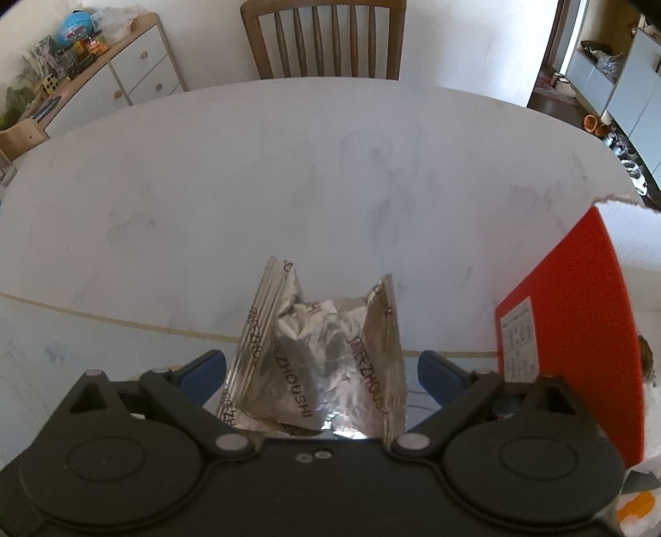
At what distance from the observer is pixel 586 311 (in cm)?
8.5

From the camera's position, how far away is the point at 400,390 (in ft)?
0.45

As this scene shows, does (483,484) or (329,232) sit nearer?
(483,484)

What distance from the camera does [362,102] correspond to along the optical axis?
0.893 feet

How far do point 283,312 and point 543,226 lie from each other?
213 millimetres

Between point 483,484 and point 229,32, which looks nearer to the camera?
point 483,484

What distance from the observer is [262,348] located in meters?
0.14

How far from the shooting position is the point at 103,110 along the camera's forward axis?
1.770 feet

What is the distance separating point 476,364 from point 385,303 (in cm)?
8.0

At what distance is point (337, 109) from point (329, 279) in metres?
0.18

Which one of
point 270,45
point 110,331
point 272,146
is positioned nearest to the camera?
point 110,331

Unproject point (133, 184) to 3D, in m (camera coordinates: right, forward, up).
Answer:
(-0.191, 0.255, 0.098)

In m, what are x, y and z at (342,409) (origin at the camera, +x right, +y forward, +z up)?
(0.008, 0.131, -0.057)

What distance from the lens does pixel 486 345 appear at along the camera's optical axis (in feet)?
0.55

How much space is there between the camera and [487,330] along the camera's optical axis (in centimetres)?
17.2

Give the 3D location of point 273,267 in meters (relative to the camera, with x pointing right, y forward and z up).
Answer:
(-0.025, 0.151, 0.008)

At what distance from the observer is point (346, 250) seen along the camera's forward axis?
0.20m

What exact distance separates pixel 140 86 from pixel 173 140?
0.69m

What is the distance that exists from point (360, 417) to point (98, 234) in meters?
0.28

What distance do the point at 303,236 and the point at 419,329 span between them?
0.323 feet

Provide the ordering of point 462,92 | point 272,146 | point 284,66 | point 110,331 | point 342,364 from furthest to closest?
1. point 284,66
2. point 462,92
3. point 272,146
4. point 110,331
5. point 342,364

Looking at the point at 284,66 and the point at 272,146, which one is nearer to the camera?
the point at 272,146

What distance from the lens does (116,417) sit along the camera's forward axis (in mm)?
54
